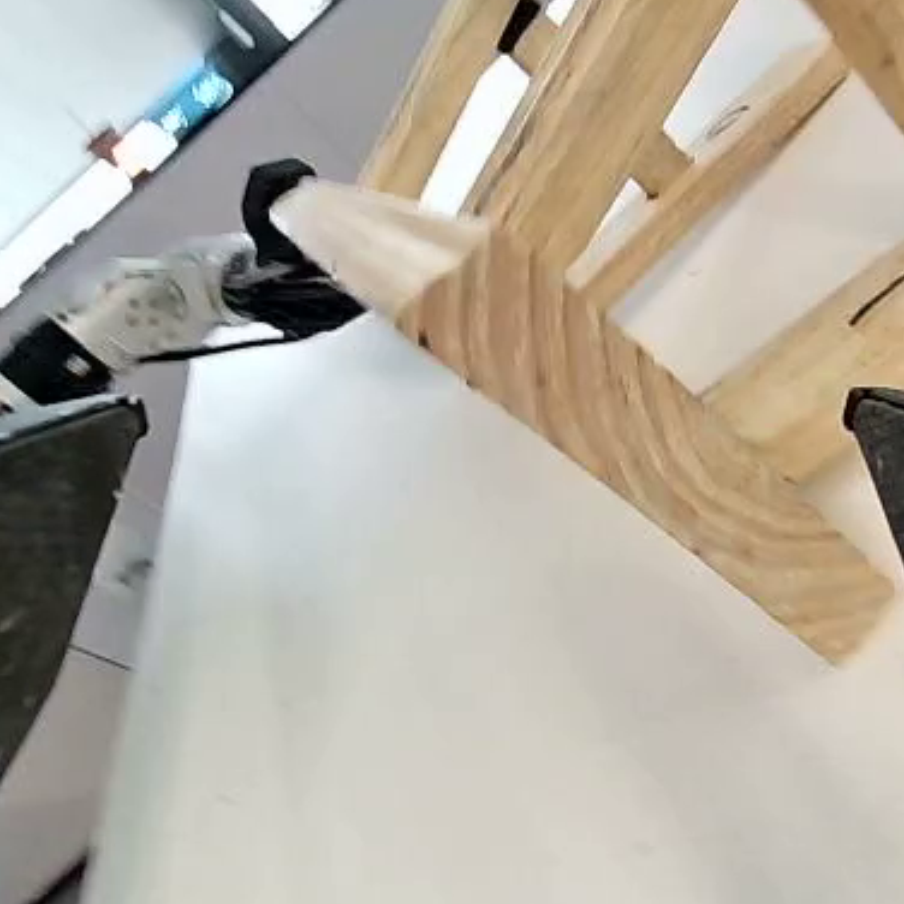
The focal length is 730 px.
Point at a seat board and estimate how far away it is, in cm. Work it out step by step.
Position in the image: (664, 441)
Edges: (551, 440), (629, 339)
Size in pixels = √((629 − 551)² + (440 − 339)²) = 128 px
Actual size ≈ 2.5 cm
Distance from the camera = focal length × actual size / size in pixels = 730 × 2.5 / 128 = 14.3 cm
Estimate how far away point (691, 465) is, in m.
0.154
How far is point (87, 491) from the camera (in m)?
0.084
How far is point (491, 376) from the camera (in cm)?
12.9
